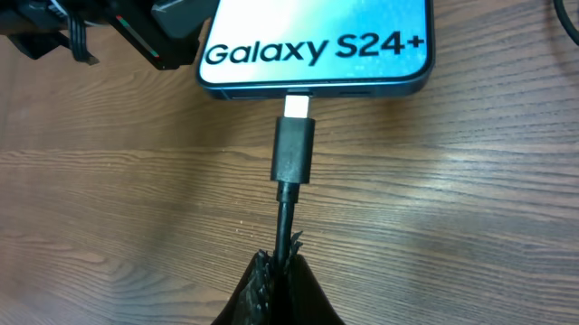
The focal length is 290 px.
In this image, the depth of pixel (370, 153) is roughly 26.9 cm.
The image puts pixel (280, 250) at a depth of 8.7 cm.
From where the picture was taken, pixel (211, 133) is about 36.6 cm away.
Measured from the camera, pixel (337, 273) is 26.8 cm away.
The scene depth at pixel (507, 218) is 21.4 cm.
